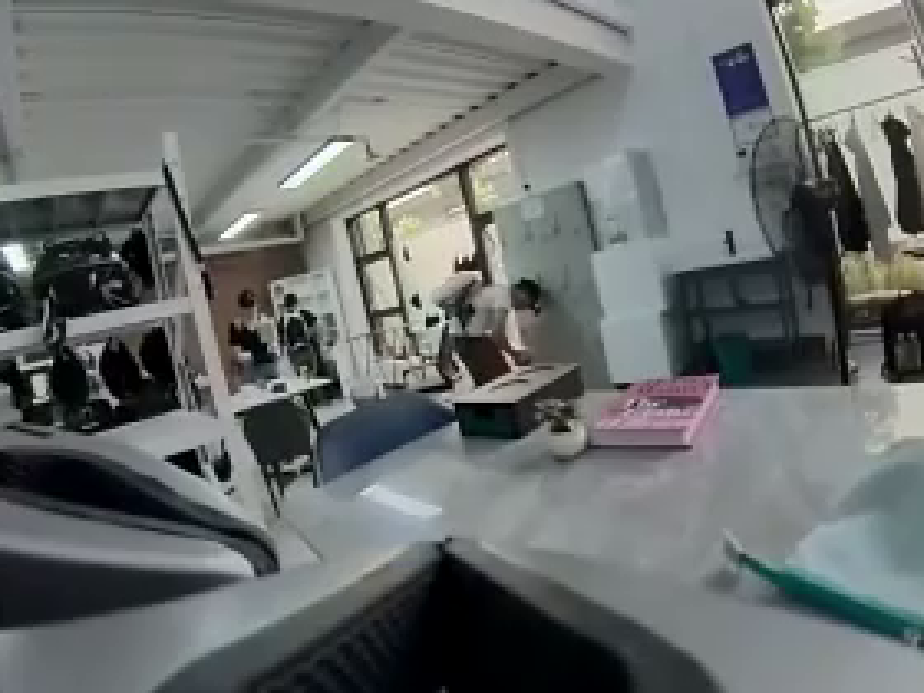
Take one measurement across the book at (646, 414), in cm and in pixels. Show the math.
True size: about 17.1 cm
Edge pixels: (598, 414), (711, 414)
Size in pixels = 711 - 598 = 113 px
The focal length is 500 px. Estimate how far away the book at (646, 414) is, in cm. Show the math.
Depth = focal length * true size / size in pixels = 500 * 17.1 / 113 = 75.7 cm
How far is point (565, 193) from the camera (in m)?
3.654
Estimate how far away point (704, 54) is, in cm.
303.0
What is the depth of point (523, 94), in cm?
410.4
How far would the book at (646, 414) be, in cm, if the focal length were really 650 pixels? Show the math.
Depth = focal length * true size / size in pixels = 650 * 17.1 / 113 = 98.4 cm
